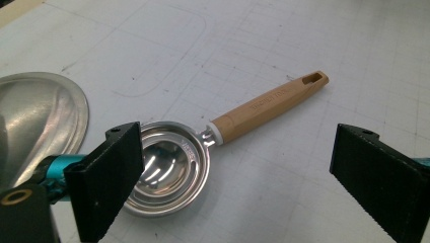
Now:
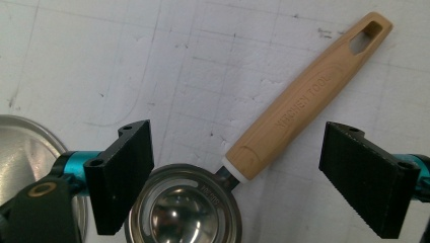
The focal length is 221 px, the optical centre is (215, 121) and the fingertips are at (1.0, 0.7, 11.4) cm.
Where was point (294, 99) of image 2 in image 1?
[264, 97]
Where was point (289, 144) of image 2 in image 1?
[256, 130]
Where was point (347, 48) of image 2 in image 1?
[301, 80]
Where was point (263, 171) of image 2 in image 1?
[234, 144]
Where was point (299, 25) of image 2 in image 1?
[275, 71]
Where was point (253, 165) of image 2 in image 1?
[229, 127]
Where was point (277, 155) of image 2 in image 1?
[246, 131]
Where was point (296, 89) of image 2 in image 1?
[267, 93]
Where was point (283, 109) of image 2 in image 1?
[256, 101]
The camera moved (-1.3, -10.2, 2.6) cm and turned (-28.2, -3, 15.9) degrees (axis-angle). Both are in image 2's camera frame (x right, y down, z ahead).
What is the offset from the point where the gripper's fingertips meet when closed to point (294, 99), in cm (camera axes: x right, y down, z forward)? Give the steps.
In image 1: (264, 97)
Lens distortion: small
Corrected for the turn = (264, 97) rotated by (28.2, 3, -15.9) degrees = (261, -49)
Shift in y = -49 - 99 = -148 px
Pixels from centre = -49 - 121 = -170 px
Depth = (focal length * move down - pixels from centre * move ahead) / shift = (221 * (-10.2) - (-170) * 2.6) / (-148) = (-2254.2 - (-442)) / (-148) = -1812.2 / (-148) = 12.2 cm
Right of the camera = (x - centre x) * depth / focal length = (294 - 215) * 12.2 / 221 = 4.4 cm
Down from the camera = (y - centre y) * depth / focal length = (99 - 121) * 12.2 / 221 = -1.2 cm
From the fingertips = (right, down, depth) - fingertips = (4.4, -1.2, 12.2) - (1.0, 0.7, 11.4) = (3.4, -1.9, 0.8) cm
Would closing now pinch that exact spot? maybe
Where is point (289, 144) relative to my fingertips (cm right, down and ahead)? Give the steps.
In image 1: (256, 130)
Lens distortion: small
Corrected for the turn = (256, 130) rotated by (28.2, 3, -15.9) degrees = (258, -1)
Shift in y = -1 - 144 = -145 px
Pixels from centre = -1 - 121 = -122 px
Depth = (focal length * move down - pixels from centre * move ahead) / shift = (221 * (-10.2) - (-122) * 2.6) / (-145) = (-2254.2 - (-317.2)) / (-145) = -1937 / (-145) = 13.4 cm
Right of the camera = (x - centre x) * depth / focal length = (289 - 215) * 13.4 / 221 = 4.5 cm
Down from the camera = (y - centre y) * depth / focal length = (144 - 121) * 13.4 / 221 = 1.4 cm
From the fingertips = (right, down, depth) - fingertips = (4.5, 1.4, 13.4) - (1.0, 0.7, 11.4) = (3.5, 0.7, 2.0) cm
Would closing now pinch that exact spot? no
